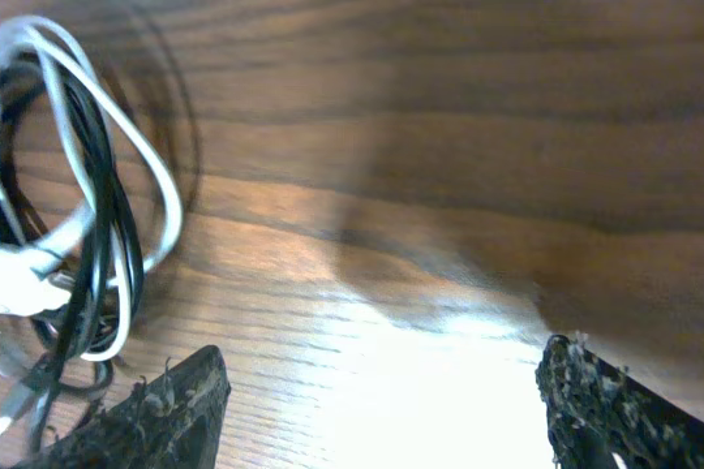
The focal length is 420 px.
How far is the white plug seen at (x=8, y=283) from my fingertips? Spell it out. Fifteen centimetres.
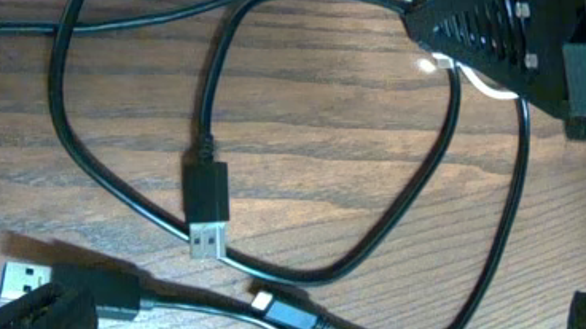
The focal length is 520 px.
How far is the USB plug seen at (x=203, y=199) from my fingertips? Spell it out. Ten centimetres.
